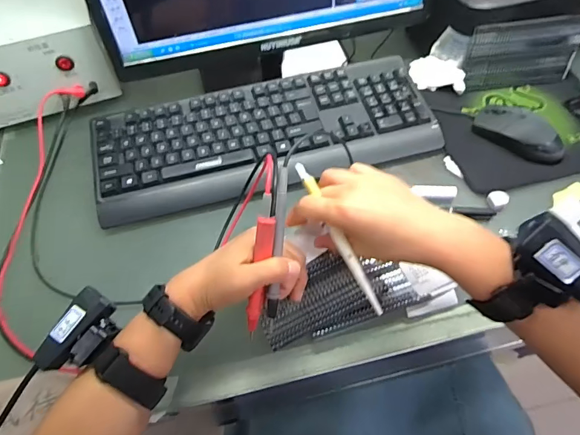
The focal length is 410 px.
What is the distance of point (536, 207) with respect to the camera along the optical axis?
19.09 inches

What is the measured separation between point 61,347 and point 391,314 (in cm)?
30.2

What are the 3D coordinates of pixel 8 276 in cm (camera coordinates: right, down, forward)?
(-32.7, 6.8, 47.4)

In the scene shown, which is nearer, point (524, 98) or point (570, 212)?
point (570, 212)

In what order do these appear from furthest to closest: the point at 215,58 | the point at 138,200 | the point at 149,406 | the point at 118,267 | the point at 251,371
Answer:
the point at 215,58
the point at 118,267
the point at 138,200
the point at 251,371
the point at 149,406

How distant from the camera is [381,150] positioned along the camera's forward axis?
1.728ft

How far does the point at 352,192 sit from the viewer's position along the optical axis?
0.35 metres

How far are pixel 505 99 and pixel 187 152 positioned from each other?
45.4 centimetres

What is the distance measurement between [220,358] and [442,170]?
1.159ft

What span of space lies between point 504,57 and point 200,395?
598 millimetres

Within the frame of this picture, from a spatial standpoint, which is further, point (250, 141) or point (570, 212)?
point (250, 141)

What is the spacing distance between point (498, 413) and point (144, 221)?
0.53 metres

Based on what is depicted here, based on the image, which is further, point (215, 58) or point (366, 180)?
point (215, 58)

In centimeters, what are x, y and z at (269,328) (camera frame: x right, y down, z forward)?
(-2.0, 10.8, 40.0)

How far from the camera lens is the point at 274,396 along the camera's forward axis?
1.925ft

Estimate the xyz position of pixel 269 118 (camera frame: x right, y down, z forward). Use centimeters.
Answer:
(-2.7, -12.8, 53.1)

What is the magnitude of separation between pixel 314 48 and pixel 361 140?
28.3 centimetres

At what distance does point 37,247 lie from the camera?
1.597 feet

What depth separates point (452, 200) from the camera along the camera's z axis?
491 mm

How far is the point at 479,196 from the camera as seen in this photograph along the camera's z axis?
0.50 m

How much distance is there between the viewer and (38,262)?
1.589 ft

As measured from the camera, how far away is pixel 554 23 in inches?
22.98

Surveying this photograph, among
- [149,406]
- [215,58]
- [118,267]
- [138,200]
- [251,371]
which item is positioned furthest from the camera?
[215,58]
